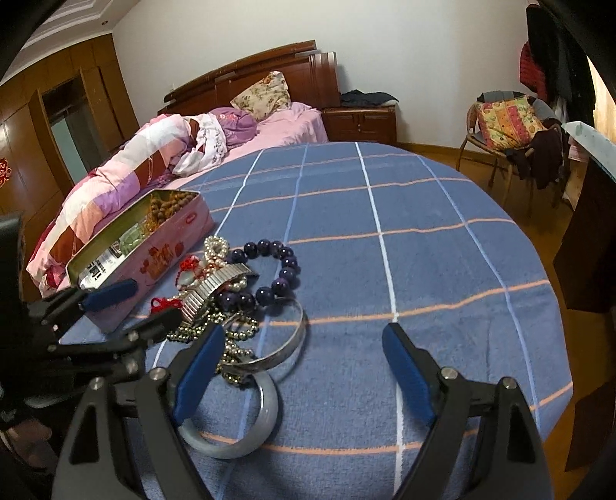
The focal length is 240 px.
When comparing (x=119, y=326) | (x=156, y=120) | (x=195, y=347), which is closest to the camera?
(x=195, y=347)

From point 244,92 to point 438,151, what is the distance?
1690 millimetres

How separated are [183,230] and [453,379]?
10.77 inches

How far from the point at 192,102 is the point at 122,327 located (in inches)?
96.20

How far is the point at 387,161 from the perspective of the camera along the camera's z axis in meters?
0.30

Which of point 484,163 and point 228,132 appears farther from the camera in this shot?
point 484,163

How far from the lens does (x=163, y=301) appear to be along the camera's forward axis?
0.598ft

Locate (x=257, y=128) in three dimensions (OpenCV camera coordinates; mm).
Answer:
(-277, -864, 1325)

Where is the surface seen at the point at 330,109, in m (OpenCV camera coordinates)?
(0.216, -1.105, 1.435)

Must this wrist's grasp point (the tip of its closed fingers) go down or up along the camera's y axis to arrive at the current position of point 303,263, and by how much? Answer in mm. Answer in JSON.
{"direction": "up", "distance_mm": 36}

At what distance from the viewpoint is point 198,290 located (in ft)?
0.58

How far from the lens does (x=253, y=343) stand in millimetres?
158

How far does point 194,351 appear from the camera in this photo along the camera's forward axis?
0.278 feet

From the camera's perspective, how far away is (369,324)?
0.15 meters

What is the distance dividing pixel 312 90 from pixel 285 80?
22.8 centimetres

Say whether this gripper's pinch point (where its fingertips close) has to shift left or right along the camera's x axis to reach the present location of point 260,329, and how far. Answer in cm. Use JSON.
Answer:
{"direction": "left", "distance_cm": 3.0}

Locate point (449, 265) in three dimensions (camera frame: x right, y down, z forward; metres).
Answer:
(0.118, 0.002, 0.162)

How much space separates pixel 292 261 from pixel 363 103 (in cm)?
169.7

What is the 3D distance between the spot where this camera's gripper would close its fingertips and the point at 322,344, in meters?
0.03

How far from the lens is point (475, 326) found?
0.389 ft

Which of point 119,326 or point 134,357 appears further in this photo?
point 119,326

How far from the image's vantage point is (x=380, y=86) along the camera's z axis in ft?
4.66

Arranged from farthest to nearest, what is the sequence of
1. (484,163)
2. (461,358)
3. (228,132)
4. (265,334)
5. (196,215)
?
(484,163) → (228,132) → (196,215) → (265,334) → (461,358)

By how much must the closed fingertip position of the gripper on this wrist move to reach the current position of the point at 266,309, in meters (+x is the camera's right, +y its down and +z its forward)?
(-0.027, -0.001, 0.049)

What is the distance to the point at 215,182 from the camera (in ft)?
1.22

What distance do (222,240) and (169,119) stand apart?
1079 millimetres
